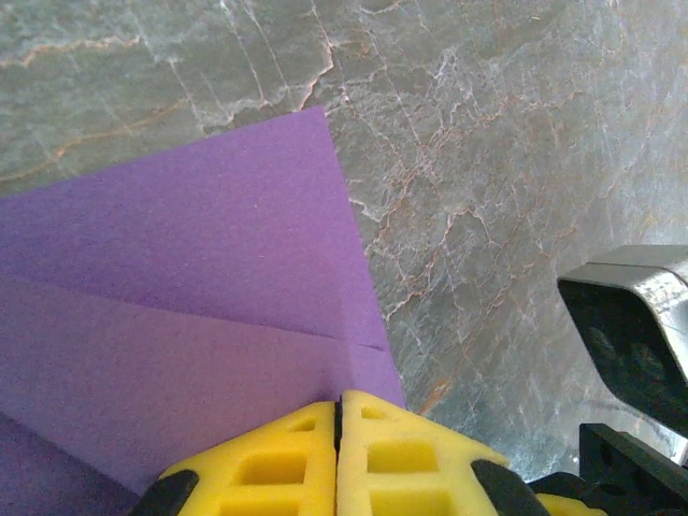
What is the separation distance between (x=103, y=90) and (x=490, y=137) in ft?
0.383

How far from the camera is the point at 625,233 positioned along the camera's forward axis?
9.57 inches

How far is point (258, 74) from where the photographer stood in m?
0.082

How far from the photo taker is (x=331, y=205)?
3.72 inches

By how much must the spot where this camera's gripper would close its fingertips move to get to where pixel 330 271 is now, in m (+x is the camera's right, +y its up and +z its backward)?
(-0.003, 0.032, 0.000)

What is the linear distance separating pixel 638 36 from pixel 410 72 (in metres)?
0.226

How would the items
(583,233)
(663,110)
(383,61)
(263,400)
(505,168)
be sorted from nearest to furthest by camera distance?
(263,400), (383,61), (505,168), (583,233), (663,110)

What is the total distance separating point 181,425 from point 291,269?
3.5cm

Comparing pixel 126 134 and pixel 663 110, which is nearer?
pixel 126 134

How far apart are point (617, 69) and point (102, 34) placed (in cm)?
25.7

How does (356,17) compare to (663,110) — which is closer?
(356,17)

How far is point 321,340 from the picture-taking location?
0.091 metres

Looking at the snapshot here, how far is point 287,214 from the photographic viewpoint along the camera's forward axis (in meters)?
0.086

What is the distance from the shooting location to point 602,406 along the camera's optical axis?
0.225m

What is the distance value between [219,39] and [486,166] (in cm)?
9.5

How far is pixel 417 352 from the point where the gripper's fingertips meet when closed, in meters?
0.033

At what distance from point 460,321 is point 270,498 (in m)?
0.088

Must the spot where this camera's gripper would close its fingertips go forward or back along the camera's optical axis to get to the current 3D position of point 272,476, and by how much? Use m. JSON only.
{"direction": "back", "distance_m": 0.034}

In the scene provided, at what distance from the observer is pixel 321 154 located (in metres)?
0.093

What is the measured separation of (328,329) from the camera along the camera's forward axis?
0.093 meters

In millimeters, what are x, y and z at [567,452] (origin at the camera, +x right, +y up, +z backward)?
(106, -89, -194)

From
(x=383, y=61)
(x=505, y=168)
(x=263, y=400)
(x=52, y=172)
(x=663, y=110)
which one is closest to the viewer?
(x=52, y=172)

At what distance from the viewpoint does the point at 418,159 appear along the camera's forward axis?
116 millimetres

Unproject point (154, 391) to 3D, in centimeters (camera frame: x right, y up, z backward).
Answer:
(-3.0, -2.1, -6.7)

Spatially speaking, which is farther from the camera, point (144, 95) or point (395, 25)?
point (395, 25)

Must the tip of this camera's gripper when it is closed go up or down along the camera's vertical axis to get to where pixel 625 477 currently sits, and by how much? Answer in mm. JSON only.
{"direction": "down", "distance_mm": 32}

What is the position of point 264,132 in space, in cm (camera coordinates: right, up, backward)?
(-1.5, 2.5, -8.3)
